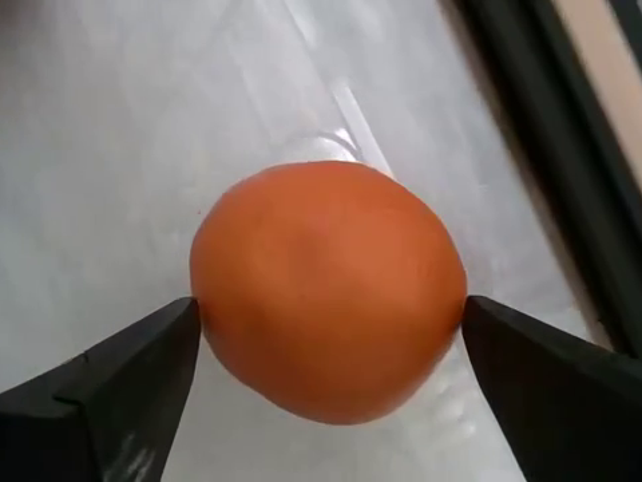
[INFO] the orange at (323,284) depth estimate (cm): 10
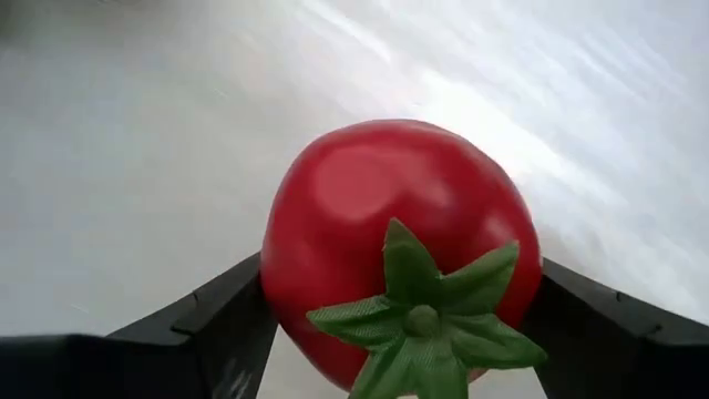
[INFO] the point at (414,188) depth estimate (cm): 7
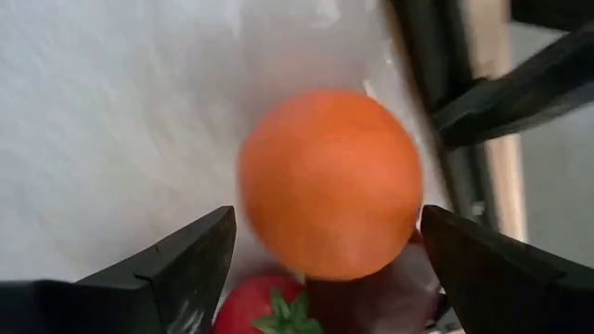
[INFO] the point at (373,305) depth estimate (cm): 13
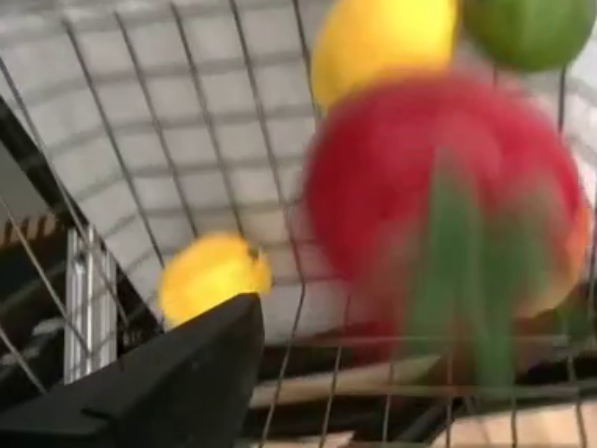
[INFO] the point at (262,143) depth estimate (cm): 27
